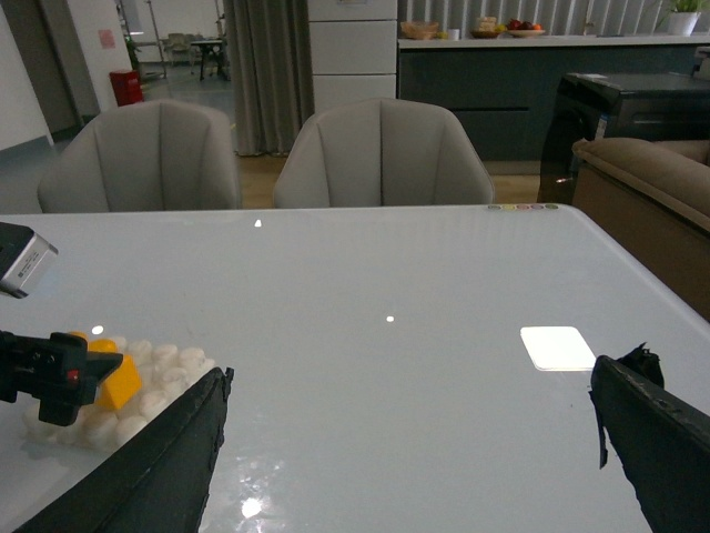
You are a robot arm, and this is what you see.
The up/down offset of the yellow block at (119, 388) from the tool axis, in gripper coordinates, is 21 cm down.
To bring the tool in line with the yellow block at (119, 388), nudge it left.
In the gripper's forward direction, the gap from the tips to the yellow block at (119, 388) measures 20 cm.
